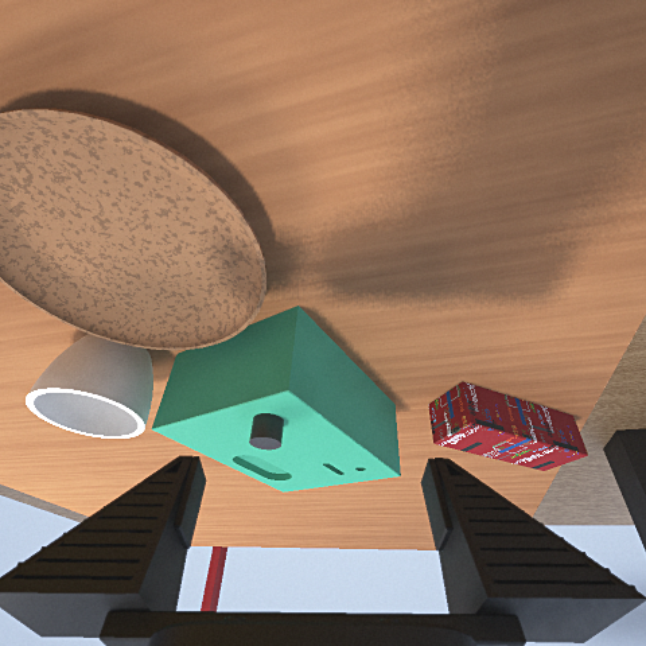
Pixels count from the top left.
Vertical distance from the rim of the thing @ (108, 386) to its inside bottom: 3.9 cm
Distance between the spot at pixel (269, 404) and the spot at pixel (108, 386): 9.6 cm
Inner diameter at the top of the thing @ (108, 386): 5.8 cm
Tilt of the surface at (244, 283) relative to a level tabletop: 31°
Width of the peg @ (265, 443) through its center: 1.6 cm
